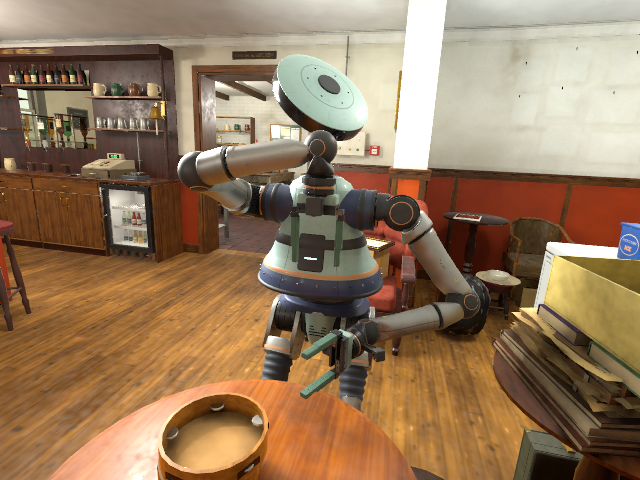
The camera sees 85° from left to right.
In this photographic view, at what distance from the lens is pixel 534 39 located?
10.100ft

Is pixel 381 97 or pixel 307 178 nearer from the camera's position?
pixel 307 178

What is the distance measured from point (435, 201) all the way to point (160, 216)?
2.98 meters

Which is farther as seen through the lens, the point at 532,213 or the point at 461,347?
the point at 532,213

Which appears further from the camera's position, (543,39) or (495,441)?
(543,39)

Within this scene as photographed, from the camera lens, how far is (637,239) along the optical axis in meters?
1.51

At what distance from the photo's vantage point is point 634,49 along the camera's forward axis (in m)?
2.94

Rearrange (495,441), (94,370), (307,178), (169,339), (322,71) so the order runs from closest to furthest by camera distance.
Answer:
(307,178), (322,71), (495,441), (94,370), (169,339)

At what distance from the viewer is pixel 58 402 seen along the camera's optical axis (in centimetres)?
173.3

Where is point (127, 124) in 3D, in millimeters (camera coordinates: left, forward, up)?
(2283, 4109, 1370)

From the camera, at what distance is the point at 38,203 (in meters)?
4.06

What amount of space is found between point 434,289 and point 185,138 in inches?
127.75

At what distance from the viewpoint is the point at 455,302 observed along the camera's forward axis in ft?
2.99

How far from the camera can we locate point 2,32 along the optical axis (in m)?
3.90

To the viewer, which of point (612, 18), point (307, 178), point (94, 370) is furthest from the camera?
point (612, 18)

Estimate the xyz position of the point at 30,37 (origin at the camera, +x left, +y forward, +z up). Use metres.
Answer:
(3.364, 4.026, 2.353)

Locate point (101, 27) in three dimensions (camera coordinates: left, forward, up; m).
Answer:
(2.257, 3.579, 2.195)

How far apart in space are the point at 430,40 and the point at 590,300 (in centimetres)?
239.5

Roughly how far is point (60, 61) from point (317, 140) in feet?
16.48

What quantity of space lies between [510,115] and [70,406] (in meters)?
3.93

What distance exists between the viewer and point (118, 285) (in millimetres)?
3218

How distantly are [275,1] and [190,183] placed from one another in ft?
8.95

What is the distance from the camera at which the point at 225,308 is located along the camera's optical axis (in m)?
2.85
